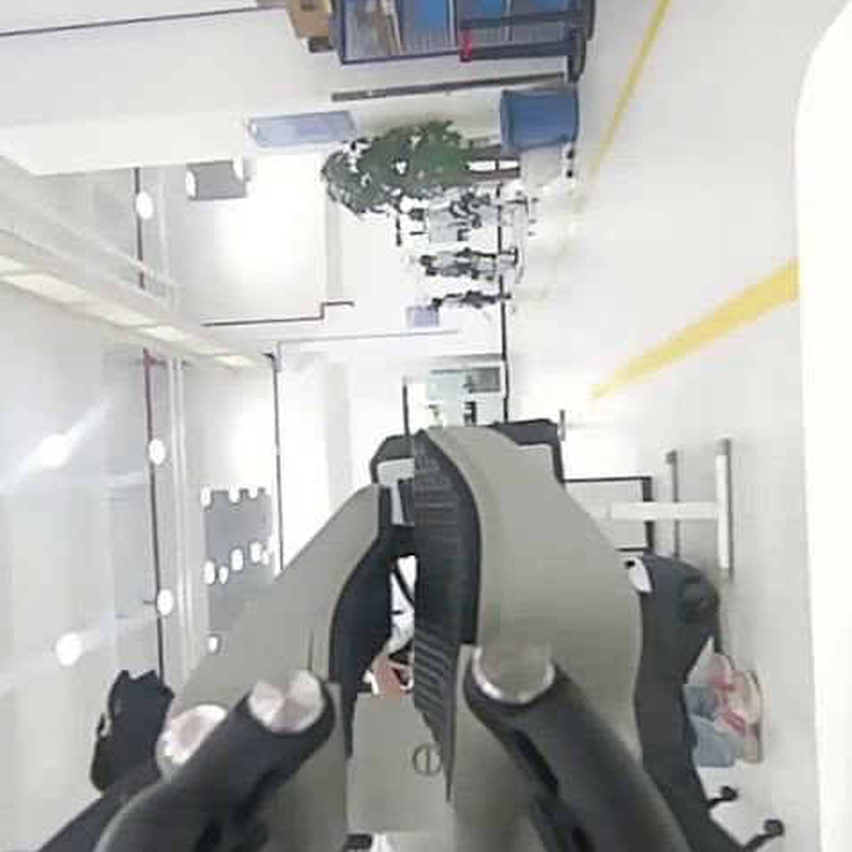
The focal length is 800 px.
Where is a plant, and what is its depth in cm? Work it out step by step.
Location: (411, 165)
Endpoints: (331, 194), (470, 148)
Size in pixels = sqrt((470 - 331)^2 + (194 - 148)^2) = 146 px
Actual size ≈ 109.6 cm
Depth = focal length * actual size / size in pixels = 800 * 109.6 / 146 = 600.5 cm
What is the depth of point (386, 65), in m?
5.137
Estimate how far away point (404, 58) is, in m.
5.082
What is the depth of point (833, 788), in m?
0.473
